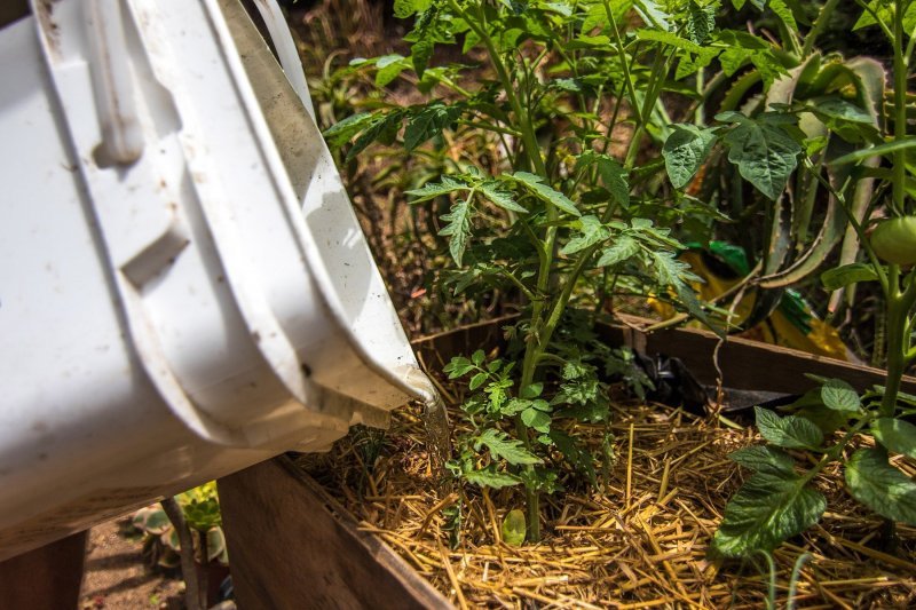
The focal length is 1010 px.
Question: width of the broad green leaf at (767, 514), in cm? Format: JSON
Answer: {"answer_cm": 5.3}

